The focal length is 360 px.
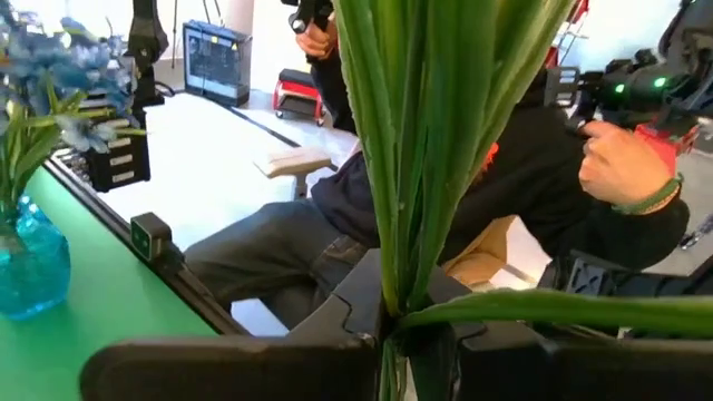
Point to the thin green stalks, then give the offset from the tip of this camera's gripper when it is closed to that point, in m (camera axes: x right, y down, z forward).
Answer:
[418,145], offset (0.001, -0.031, -0.039)

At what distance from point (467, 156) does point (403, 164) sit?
1.2 centimetres

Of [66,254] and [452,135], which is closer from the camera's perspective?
[452,135]

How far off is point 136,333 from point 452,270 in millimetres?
621

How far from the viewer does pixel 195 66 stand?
8.681ft

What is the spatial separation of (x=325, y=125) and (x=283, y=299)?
2.217 m

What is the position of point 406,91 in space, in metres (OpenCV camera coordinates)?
(0.009, -0.021, 0.068)

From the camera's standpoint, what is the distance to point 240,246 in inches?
34.30

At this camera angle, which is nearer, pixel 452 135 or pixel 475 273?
pixel 452 135

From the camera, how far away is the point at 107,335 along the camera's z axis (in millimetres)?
375

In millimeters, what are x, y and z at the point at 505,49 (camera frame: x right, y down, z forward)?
(27, -29, 68)

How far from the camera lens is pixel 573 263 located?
402 mm

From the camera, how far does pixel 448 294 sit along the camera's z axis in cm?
7.7

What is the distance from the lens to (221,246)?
883mm

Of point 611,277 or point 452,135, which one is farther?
point 611,277

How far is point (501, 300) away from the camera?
0.208 ft

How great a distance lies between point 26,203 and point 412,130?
419 mm

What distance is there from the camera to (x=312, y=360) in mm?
36
